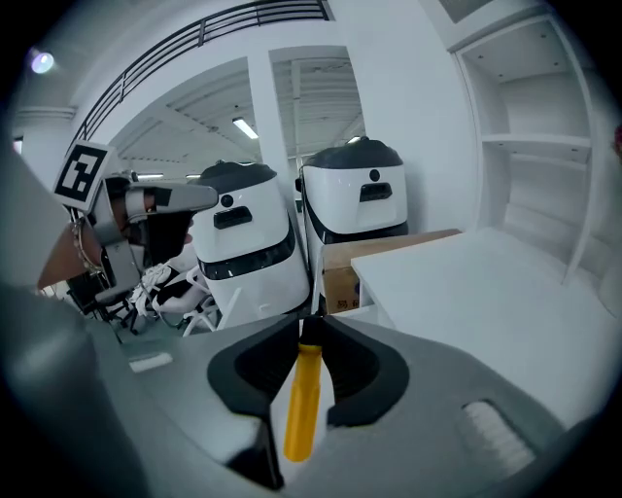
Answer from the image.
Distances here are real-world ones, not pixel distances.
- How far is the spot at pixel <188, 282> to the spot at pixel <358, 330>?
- 121.8 cm
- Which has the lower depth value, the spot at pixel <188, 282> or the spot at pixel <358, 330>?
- The spot at pixel <358, 330>
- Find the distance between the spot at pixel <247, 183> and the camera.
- 55.8 cm
